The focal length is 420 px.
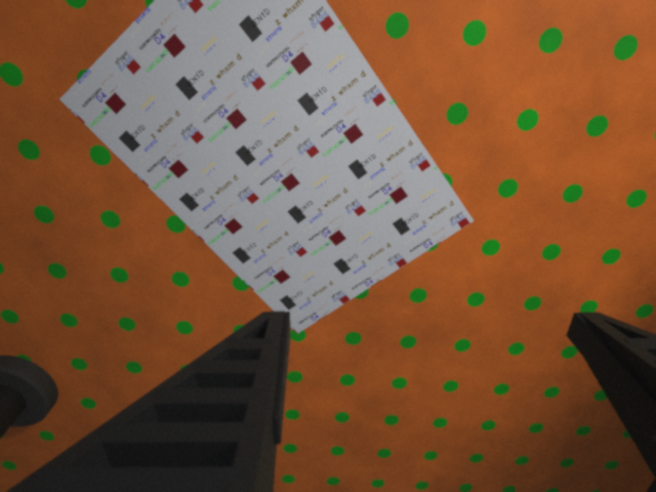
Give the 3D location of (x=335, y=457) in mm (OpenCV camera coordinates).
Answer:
(10, 267, 528)

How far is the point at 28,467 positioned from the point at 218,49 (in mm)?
567

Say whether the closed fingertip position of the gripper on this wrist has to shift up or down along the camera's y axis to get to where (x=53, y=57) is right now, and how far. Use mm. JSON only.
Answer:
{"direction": "up", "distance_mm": 162}

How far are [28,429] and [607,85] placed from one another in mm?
698

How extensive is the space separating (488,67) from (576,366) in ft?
1.114

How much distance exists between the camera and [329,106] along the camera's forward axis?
33.8 cm

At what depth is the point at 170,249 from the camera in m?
0.396

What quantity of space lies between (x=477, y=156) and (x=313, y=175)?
141mm

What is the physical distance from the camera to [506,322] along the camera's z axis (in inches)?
17.17

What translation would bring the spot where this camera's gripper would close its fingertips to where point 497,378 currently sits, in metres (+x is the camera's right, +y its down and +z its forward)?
(0.166, 0.131, 0.373)

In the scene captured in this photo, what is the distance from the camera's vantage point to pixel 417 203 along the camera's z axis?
376mm

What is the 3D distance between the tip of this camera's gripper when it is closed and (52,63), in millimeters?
363

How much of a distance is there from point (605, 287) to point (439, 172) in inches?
8.46

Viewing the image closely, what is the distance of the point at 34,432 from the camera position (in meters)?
0.504

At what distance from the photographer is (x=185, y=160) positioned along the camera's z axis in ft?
1.173

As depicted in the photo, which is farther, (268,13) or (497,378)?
(497,378)

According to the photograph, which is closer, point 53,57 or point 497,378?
point 53,57

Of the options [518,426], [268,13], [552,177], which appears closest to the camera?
[268,13]

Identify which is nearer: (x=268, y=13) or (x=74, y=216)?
(x=268, y=13)

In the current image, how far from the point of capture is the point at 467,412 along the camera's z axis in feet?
1.622

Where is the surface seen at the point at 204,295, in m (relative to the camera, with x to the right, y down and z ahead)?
(-0.123, 0.050, 0.419)

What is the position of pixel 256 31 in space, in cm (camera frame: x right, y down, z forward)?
(-5.3, -16.1, 31.4)

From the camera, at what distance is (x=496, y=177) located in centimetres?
36.6

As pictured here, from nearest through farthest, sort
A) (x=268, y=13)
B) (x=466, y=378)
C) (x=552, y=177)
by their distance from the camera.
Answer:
(x=268, y=13), (x=552, y=177), (x=466, y=378)

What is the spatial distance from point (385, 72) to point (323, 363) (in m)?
0.299

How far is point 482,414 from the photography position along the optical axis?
0.496 m

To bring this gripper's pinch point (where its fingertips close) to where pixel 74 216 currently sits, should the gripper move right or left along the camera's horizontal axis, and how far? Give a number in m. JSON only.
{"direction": "left", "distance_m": 0.254}
